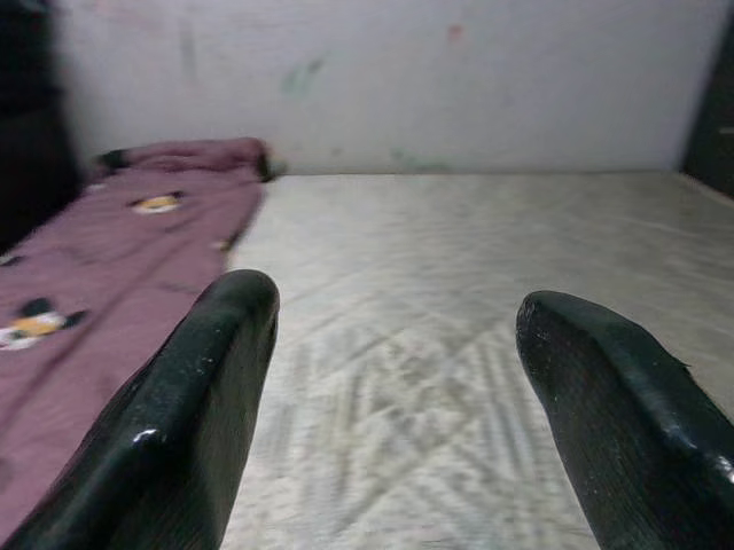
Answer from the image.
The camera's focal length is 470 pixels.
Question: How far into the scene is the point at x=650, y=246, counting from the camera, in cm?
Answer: 97.8

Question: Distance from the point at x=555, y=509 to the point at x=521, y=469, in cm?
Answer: 5.4

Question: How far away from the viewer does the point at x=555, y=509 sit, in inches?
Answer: 19.1

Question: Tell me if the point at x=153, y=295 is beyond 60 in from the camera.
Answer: No

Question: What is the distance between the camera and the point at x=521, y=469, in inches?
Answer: 20.8

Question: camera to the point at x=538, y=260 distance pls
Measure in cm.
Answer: 93.6

